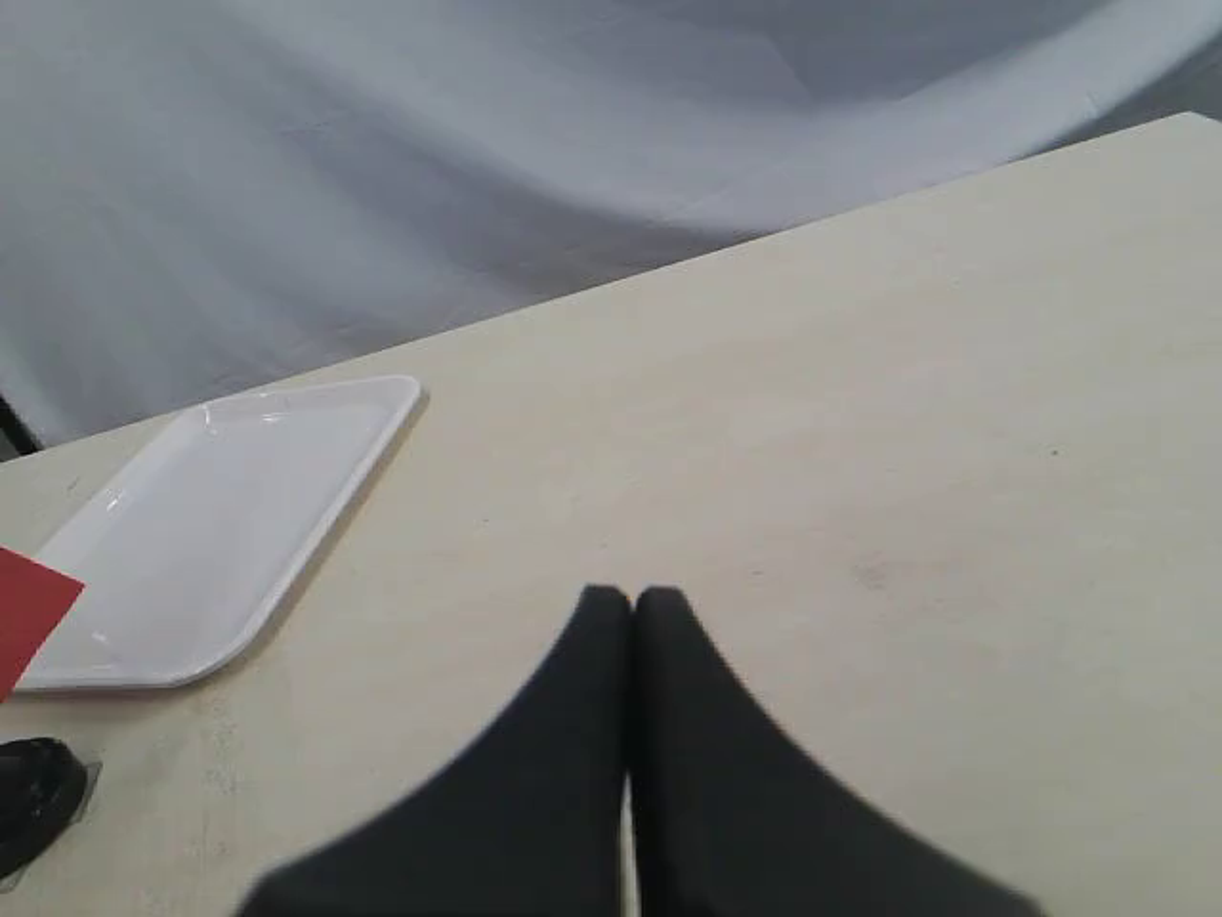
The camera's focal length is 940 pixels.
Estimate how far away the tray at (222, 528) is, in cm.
58.1
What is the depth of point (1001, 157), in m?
1.239
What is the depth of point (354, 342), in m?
1.280
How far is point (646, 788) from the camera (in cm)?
9.3
